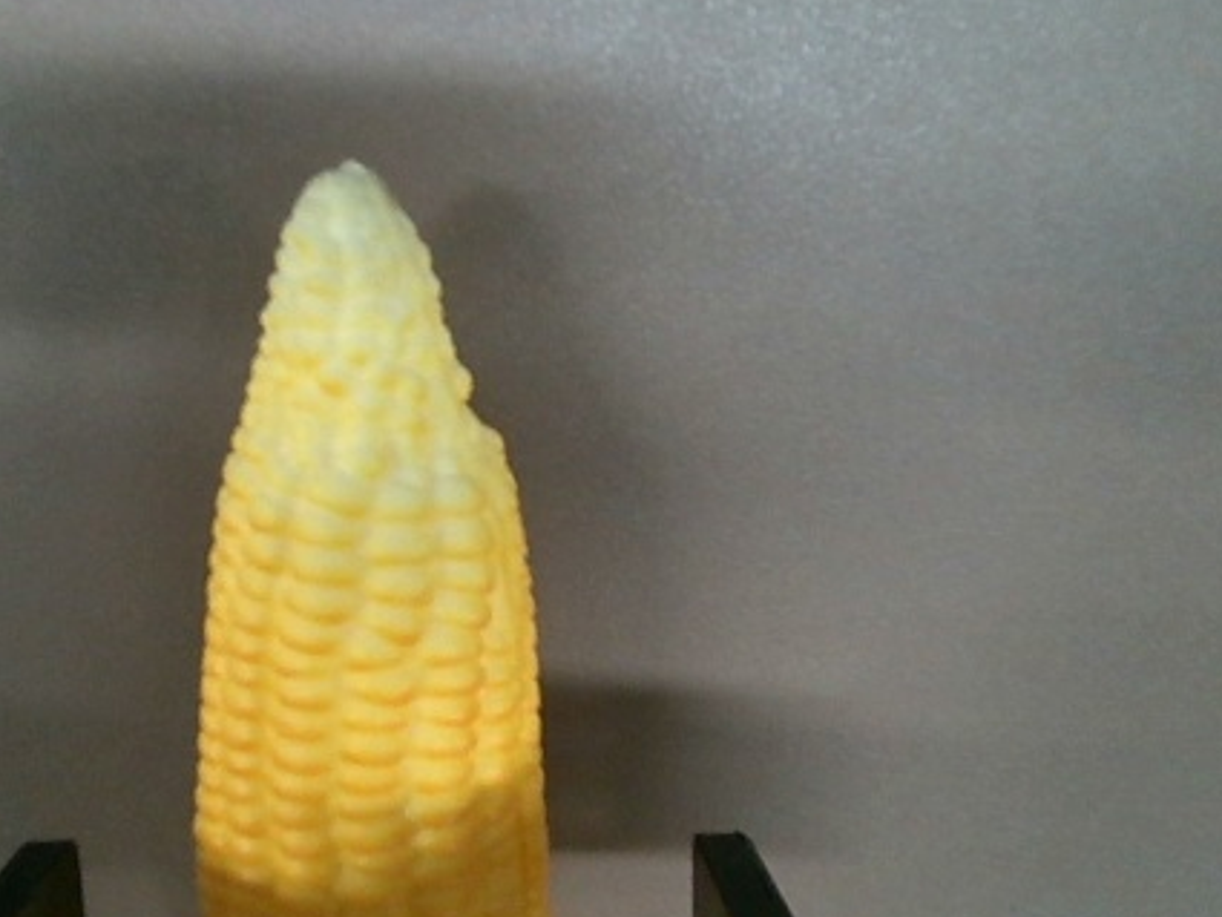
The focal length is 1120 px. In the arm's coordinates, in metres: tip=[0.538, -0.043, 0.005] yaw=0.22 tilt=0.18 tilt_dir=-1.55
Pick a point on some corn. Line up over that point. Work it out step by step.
Corn: pixel (372, 809)
Where the gripper would land: (391, 860)
Error right in the image ≈ 0.002 m
Error up in the image ≈ 0.032 m
Image right, in the arm's axes = (cos(yaw), sin(yaw)) = (cos(0.22), sin(0.22)) = (0.976, 0.218)
Image up, in the arm's axes = (-sin(yaw), cos(yaw)) = (-0.218, 0.976)
Move = error right × image right + error up × image up = 0.002 × (0.976, 0.218) + 0.032 × (-0.218, 0.976) = (-0.005, 0.032) m
New position = tip + move = (0.538, -0.043) + (-0.005, 0.032) = (0.533, -0.011) m
Distance to move = √((-0.005)² + 0.032²) = 0.032 m
Lined up before moving (within 0.02 m)? 0.032 ≥ 0.02, so no
